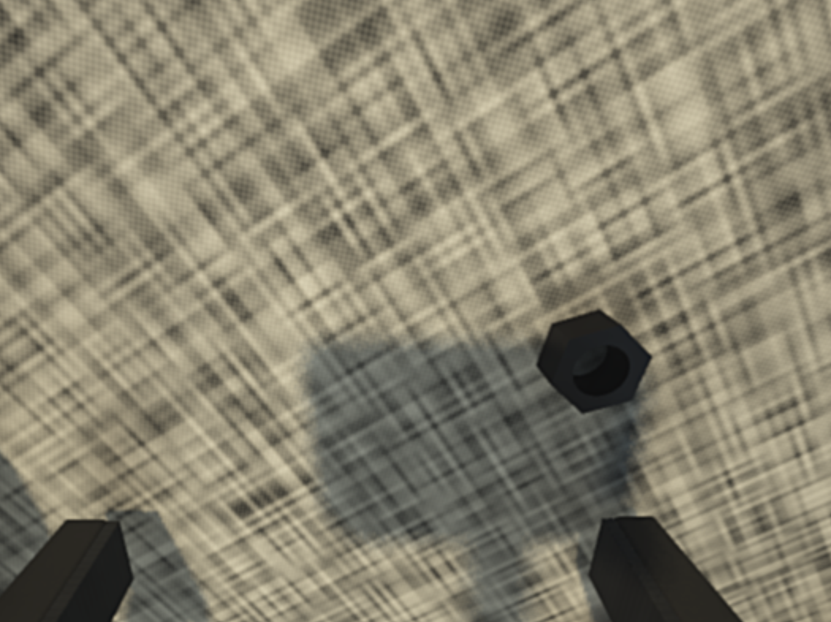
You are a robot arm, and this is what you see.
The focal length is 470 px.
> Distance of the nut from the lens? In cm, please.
9.1
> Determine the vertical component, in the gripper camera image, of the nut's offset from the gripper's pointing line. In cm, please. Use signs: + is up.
3.5
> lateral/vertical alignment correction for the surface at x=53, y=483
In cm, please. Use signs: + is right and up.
[-6.7, 0.9]
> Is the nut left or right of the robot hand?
right
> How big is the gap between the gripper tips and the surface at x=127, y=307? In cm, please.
6.7
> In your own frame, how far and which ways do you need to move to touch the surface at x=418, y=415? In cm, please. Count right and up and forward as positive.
[1.2, 2.5, 1.0]
